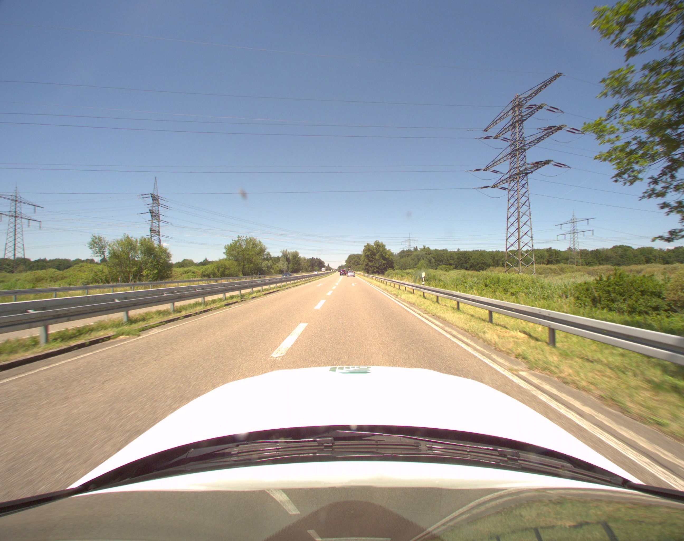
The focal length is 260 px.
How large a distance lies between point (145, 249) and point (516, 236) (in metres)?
49.2

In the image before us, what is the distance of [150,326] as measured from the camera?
7.28 m

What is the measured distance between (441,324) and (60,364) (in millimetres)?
8003

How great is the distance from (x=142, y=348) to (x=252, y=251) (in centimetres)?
7042

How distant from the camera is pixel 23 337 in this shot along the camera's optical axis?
5.91m

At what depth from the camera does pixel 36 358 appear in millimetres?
4639

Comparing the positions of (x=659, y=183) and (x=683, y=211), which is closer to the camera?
(x=683, y=211)

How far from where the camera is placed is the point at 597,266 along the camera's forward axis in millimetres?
79385

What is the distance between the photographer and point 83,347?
5.48m

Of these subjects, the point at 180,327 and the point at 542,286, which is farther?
the point at 542,286

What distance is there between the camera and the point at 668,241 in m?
5.73

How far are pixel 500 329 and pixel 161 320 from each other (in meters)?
9.57

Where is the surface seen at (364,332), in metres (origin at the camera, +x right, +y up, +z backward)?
(0.44, -1.53, -6.19)

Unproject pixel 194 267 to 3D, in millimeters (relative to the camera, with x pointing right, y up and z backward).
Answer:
(-35093, 253, -58846)

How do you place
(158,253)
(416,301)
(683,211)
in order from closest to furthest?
(683,211)
(416,301)
(158,253)

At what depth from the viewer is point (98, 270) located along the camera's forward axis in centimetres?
3513

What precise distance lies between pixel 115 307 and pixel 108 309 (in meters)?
0.31

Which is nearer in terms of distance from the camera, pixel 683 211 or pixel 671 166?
pixel 683 211

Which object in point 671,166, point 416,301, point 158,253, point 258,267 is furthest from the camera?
point 258,267

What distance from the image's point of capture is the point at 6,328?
4.73m

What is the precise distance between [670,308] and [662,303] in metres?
0.70

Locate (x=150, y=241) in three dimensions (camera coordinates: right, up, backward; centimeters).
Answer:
(-2721, 379, -3554)

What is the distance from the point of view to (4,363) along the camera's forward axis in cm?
427
